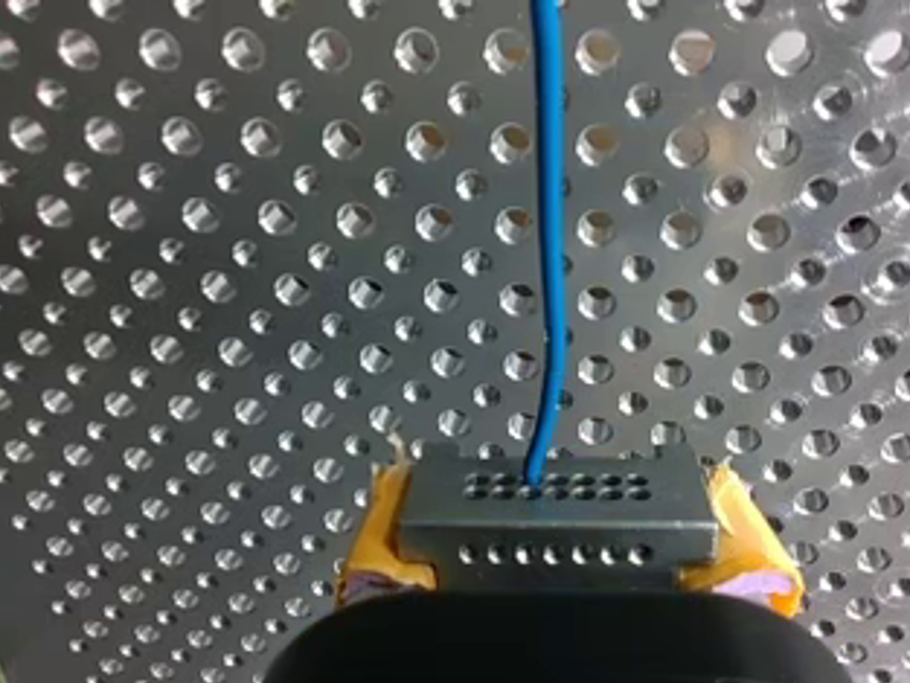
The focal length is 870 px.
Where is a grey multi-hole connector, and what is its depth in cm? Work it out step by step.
Pixel: (603, 530)
Edges: (402, 517), (713, 517)
Size in pixels = 713 − 402 = 311 px
Real size ≈ 4.0 cm
Distance = focal length × real size ÷ size in pixels = 870 × 4.0 ÷ 311 = 11.2 cm
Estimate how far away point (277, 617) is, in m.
0.302
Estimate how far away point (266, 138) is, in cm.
21.0
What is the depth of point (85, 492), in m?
0.281
